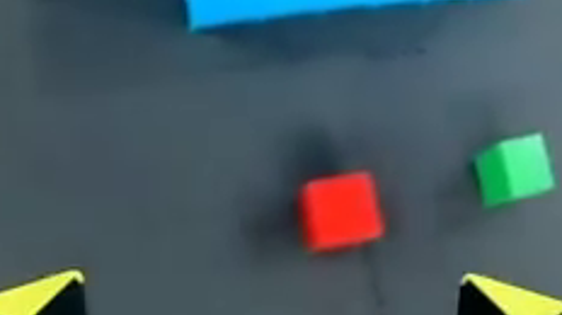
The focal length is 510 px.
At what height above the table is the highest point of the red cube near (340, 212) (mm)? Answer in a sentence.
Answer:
Measured up from the table, the highest point of the red cube near (340, 212) is at 30 millimetres.
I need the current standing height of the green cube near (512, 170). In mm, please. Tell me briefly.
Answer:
The green cube near (512, 170) stands 29 millimetres high.
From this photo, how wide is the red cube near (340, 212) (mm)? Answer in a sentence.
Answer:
The real-world width of the red cube near (340, 212) is close to 35 millimetres.
